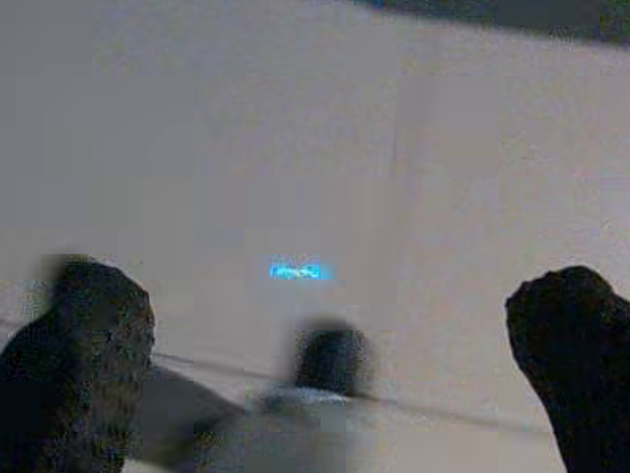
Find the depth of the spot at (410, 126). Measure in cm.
about 60.4 cm
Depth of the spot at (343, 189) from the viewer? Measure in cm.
about 60.7 cm
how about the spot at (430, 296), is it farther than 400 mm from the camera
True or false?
true
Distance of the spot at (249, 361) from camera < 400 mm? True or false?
false
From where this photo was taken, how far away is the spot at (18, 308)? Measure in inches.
about 24.5 in
